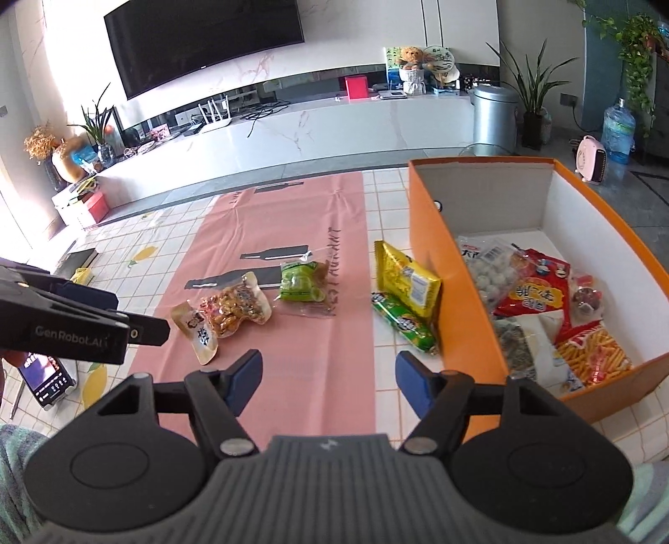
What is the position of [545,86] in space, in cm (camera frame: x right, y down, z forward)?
(125.1, -113.9, 123.3)

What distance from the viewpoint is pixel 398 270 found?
0.958 feet

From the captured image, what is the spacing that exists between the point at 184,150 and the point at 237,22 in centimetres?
82.5

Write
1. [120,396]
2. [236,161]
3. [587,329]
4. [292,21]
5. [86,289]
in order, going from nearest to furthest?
1. [120,396]
2. [86,289]
3. [587,329]
4. [292,21]
5. [236,161]

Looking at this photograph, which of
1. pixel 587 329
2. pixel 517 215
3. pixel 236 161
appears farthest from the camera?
pixel 236 161

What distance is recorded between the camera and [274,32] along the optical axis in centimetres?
127.1

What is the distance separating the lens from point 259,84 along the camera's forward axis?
1595 millimetres

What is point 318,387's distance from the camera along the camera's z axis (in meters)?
0.275

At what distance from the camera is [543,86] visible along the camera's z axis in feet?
4.242

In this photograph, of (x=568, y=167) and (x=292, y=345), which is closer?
(x=292, y=345)

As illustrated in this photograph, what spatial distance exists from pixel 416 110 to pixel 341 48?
56.5 centimetres

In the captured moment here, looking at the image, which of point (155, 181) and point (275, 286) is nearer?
point (275, 286)

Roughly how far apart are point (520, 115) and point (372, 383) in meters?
2.022

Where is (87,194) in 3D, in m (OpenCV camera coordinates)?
(-1.670, -0.598, 1.613)

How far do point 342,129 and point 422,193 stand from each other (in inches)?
57.79

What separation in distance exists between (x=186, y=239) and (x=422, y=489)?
1.776 ft

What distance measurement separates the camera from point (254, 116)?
61.43 inches

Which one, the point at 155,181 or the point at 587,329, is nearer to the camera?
the point at 587,329

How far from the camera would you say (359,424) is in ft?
0.797

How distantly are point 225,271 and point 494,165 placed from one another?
14.91 inches

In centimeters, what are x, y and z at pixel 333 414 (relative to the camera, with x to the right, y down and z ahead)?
(0.2, 11.3, 25.3)

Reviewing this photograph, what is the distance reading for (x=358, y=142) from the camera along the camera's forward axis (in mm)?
1608

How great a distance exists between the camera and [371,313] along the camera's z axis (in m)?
0.329
